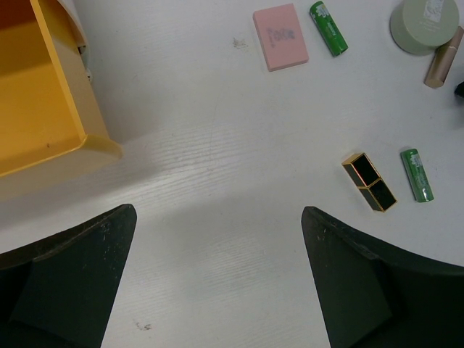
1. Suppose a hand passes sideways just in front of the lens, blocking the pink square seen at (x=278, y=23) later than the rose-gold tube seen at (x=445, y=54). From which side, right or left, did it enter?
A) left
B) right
B)
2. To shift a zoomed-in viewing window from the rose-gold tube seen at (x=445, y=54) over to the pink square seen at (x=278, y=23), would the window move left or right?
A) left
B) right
A)
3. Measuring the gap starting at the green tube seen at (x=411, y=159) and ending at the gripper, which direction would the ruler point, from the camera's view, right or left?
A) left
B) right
A)
